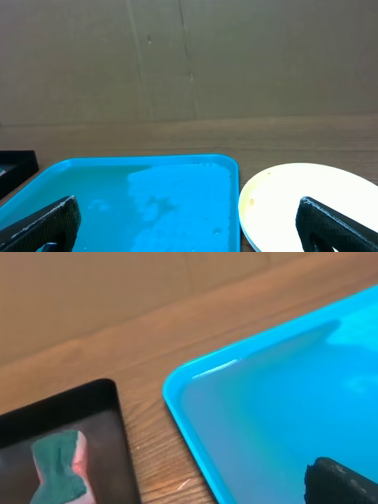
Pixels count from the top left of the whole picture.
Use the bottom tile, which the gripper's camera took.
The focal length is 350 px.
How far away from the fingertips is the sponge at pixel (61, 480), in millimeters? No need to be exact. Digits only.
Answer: 229
